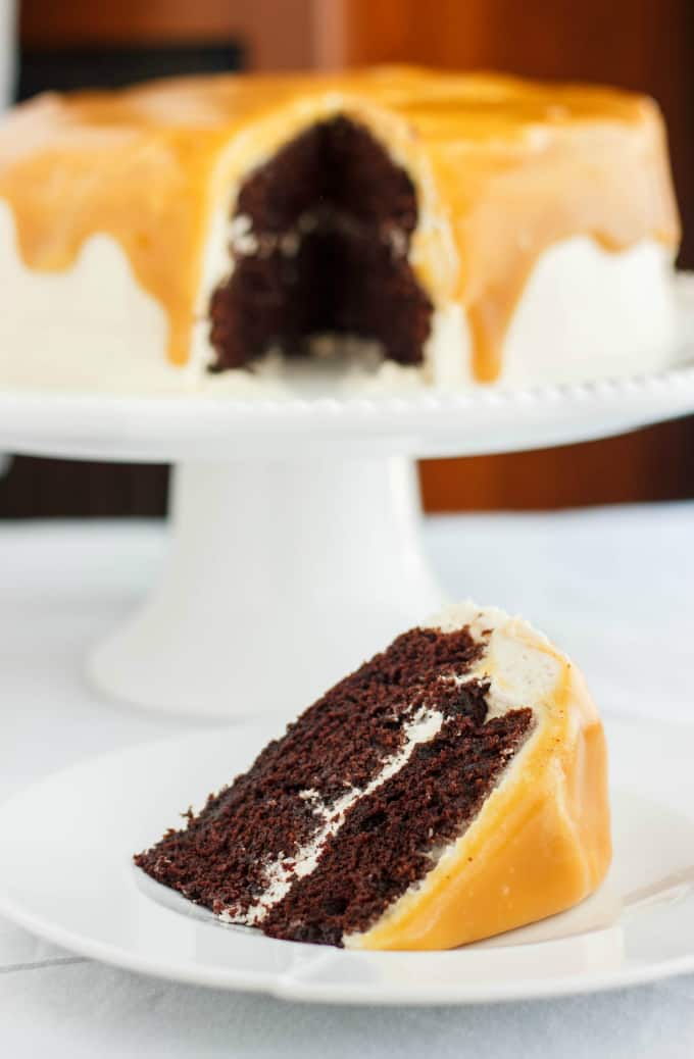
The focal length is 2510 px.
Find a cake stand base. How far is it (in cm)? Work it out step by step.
Location: (274, 587)
Edges: (108, 692), (416, 492)
Apparent span = √((416 - 108)² + (692 - 492)²) = 367 px
Real span ≈ 12.9 cm
Distance = focal length · real span / apparent span = 2510 · 12.9 / 367 = 88.2 cm
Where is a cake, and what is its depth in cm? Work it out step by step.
Location: (411, 800)
Edges: (179, 892), (599, 720)
Apparent span = √((599 - 179)² + (892 - 720)²) = 454 px
Real span ≈ 11.0 cm
Distance = focal length · real span / apparent span = 2510 · 11.0 / 454 = 60.8 cm
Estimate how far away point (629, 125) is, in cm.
98.6
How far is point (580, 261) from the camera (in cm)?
94.0
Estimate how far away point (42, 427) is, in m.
0.769
